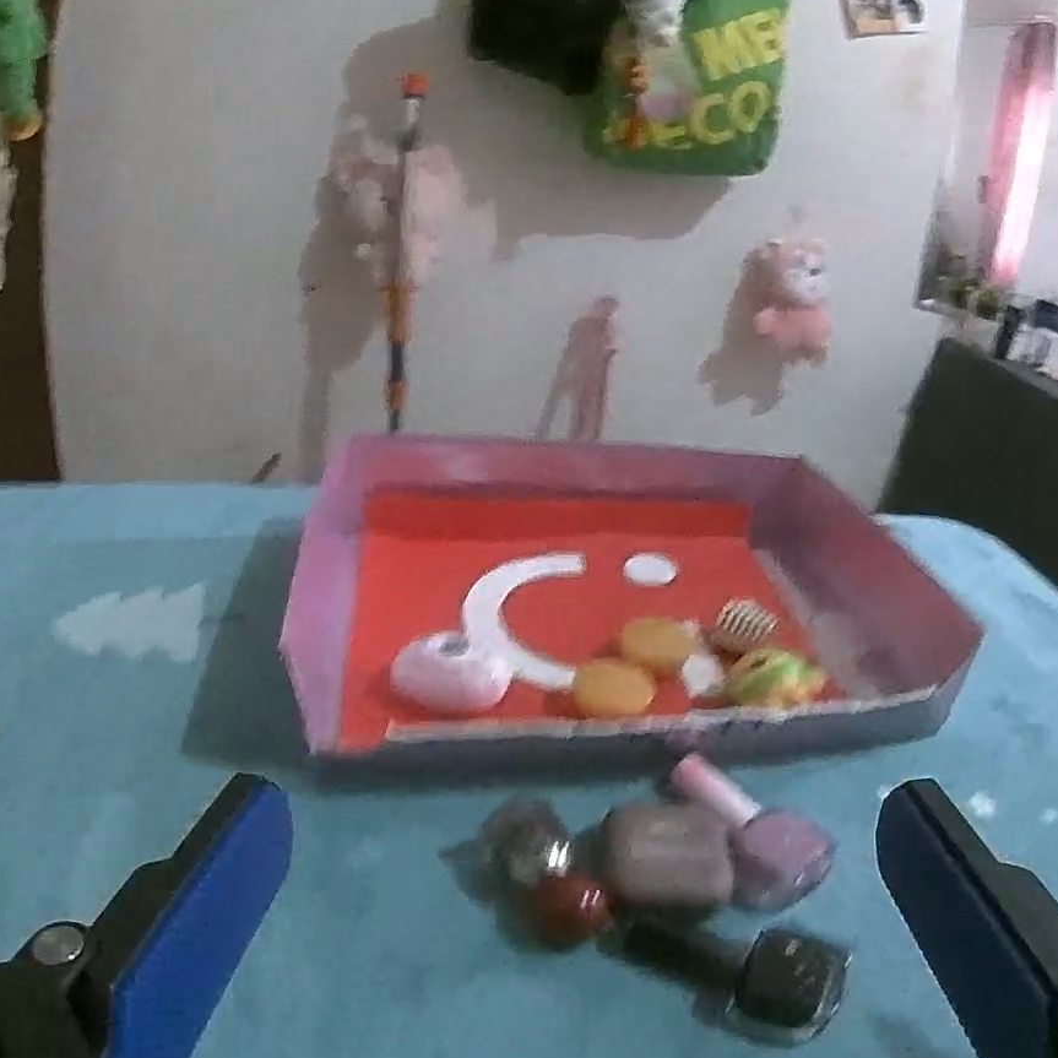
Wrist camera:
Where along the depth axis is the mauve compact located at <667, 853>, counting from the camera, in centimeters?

about 26.2 cm

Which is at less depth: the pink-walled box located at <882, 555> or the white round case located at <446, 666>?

the white round case

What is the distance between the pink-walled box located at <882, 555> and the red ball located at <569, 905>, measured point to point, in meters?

about 0.286 m

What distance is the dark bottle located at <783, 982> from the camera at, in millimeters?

about 215 mm

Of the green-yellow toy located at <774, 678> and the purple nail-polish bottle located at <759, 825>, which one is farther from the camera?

the green-yellow toy

